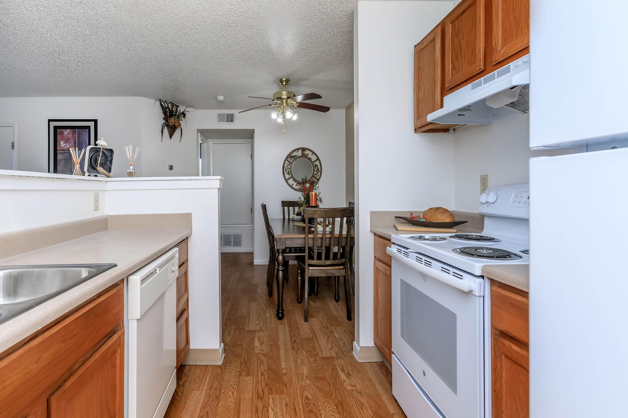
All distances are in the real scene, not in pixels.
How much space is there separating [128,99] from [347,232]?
375 centimetres

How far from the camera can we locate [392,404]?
5.81 feet

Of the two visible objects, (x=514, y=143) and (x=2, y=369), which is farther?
(x=514, y=143)

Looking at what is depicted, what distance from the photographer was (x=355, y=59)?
7.66 feet

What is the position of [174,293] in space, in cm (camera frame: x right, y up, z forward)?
(-73, -44, 174)

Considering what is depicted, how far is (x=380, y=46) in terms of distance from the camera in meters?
2.27

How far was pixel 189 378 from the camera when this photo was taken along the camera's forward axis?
6.66 ft

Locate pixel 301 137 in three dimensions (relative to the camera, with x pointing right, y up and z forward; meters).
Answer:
(-0.20, 1.15, 5.29)

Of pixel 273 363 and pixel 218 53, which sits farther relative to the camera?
pixel 218 53

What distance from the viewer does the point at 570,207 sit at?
72 cm

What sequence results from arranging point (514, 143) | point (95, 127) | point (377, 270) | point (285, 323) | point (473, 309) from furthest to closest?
point (95, 127) → point (285, 323) → point (377, 270) → point (514, 143) → point (473, 309)

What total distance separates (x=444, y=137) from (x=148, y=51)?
2.79m

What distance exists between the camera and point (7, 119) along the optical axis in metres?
4.59

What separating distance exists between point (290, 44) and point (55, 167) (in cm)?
391

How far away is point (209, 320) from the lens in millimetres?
2201

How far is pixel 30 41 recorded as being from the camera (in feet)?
9.52

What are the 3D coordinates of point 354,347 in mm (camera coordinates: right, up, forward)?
(286, -970, 2324)

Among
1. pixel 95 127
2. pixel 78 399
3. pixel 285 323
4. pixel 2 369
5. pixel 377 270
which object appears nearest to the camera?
pixel 2 369

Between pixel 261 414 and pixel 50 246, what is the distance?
130cm

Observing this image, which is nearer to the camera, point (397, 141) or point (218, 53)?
point (397, 141)

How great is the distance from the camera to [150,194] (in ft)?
7.28

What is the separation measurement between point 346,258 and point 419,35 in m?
1.82

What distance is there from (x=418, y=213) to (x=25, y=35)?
3519 millimetres
